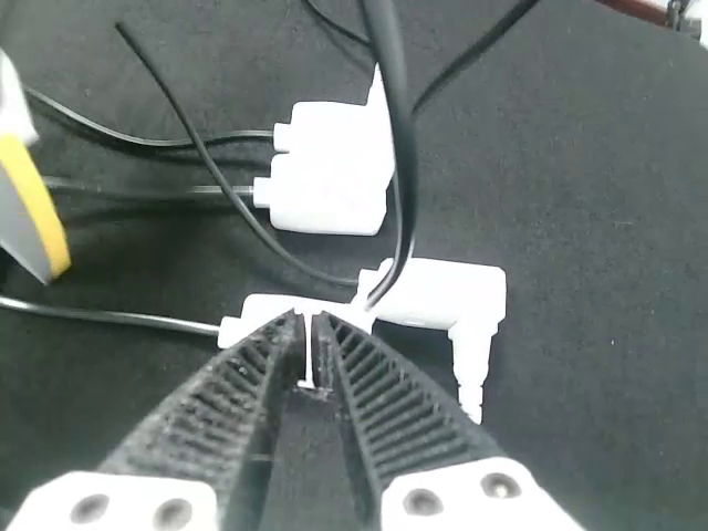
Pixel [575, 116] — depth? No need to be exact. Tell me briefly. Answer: Close to 28 cm.
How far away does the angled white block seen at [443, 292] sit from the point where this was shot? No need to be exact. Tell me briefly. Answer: The depth is 19 cm.
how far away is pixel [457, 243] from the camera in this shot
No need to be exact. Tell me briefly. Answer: Roughly 23 cm.
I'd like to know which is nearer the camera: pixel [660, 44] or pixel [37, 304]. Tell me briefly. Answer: Pixel [37, 304] sits closer.
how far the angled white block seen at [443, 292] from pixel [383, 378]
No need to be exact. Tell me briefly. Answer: roughly 9 cm
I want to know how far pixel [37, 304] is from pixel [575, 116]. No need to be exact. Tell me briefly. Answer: About 27 cm apart.
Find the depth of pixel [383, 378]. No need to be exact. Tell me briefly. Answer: It's 11 cm away.
